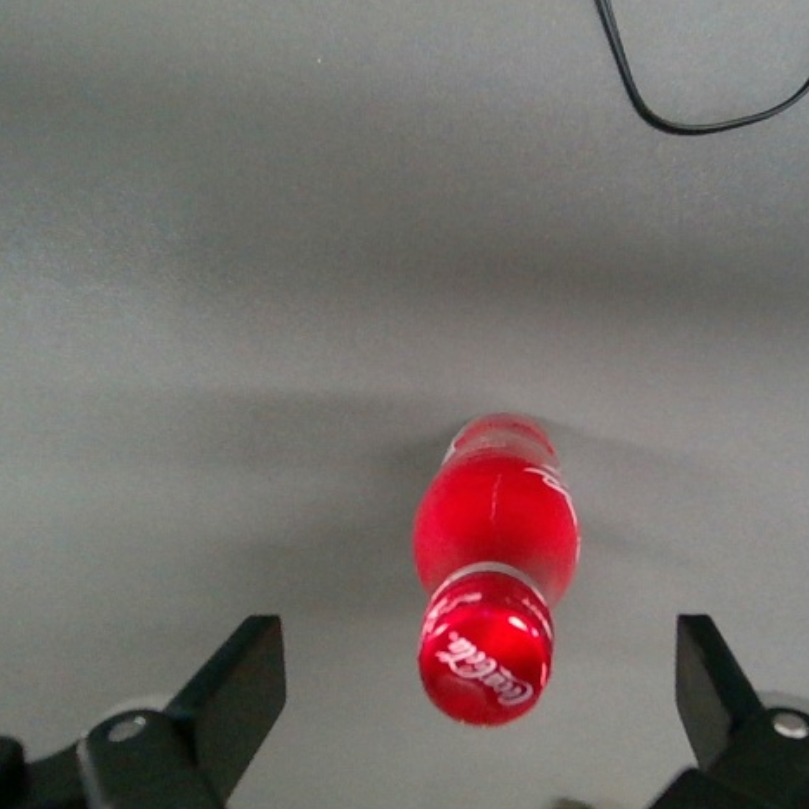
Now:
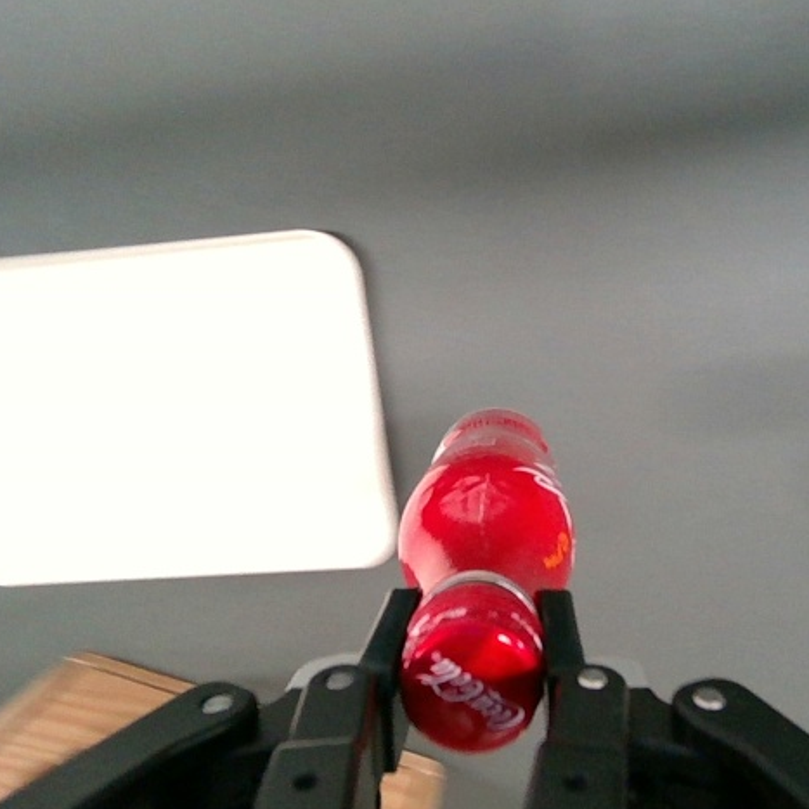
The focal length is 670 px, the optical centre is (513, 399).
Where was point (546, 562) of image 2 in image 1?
moved
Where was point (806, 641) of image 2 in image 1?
out of view
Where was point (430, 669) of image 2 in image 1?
moved
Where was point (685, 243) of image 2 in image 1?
[321, 436]
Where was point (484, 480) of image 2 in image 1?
moved
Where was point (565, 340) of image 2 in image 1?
[117, 542]
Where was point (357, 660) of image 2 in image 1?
on the gripper
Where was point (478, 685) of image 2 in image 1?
moved
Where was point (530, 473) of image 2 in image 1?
moved
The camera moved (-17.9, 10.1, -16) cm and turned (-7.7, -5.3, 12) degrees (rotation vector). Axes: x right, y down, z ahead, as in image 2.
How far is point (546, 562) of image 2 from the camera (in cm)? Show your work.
Match in image 1: it moved, so can't triangulate
Estimated depth ≈ 16.5 cm
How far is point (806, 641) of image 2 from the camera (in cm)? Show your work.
Match in image 1: out of view, so can't triangulate
Estimated depth ≈ 54.5 cm
